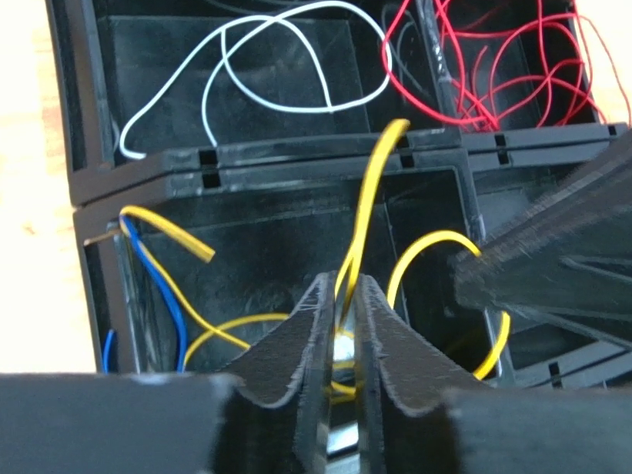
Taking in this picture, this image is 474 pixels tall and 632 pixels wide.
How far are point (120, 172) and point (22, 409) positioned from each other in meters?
0.19

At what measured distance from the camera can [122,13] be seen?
0.27m

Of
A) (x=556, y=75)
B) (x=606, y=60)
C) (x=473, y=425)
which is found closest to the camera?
(x=473, y=425)

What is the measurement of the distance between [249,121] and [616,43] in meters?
0.35

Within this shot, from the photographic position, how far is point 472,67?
0.35m

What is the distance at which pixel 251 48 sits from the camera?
29.5 centimetres

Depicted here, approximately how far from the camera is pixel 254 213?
0.27m

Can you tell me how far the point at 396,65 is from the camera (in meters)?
0.27

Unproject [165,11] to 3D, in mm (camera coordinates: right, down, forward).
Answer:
(-83, -124, 278)

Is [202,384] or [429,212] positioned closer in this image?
[202,384]

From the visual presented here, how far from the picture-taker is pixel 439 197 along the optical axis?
0.25 meters

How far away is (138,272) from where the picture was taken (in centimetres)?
22.5

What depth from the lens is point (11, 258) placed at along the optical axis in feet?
0.80

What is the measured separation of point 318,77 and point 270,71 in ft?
0.10

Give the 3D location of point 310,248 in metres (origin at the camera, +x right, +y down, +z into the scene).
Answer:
(-0.003, 0.006, 0.288)

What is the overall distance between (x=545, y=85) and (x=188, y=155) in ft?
0.86

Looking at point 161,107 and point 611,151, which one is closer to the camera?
point 611,151

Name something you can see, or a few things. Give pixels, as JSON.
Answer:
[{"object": "yellow cable", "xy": [370, 193]}, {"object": "white cable", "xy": [227, 53]}, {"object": "blue cable", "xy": [158, 280]}]
